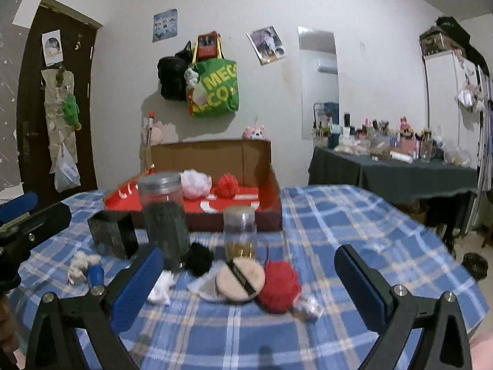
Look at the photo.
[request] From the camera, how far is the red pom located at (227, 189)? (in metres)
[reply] About 0.517m
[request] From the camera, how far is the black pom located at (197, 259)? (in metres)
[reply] About 0.249m
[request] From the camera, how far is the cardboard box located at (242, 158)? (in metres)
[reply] About 0.585m
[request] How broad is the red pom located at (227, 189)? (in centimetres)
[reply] About 5.6cm
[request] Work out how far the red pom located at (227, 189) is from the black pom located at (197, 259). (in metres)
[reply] About 0.283m
